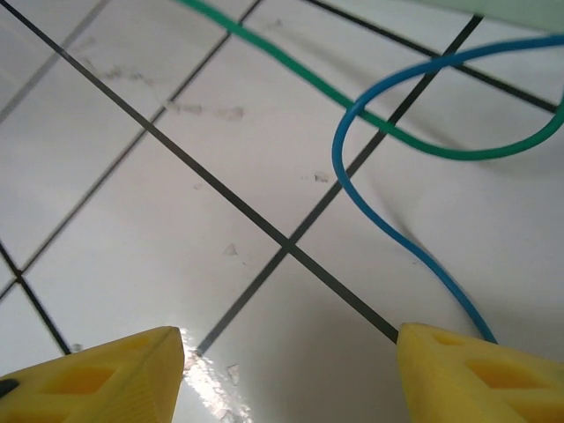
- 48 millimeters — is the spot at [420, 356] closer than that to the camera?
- no
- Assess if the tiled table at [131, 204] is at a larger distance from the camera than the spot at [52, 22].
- no
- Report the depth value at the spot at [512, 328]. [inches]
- Somewhere near 4.3 inches.
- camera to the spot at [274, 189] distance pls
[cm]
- About 14.7 centimeters from the camera.
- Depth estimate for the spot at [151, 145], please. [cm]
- Approximately 17.4 centimeters.
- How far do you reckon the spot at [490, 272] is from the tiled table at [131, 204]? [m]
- It's about 0.153 meters.
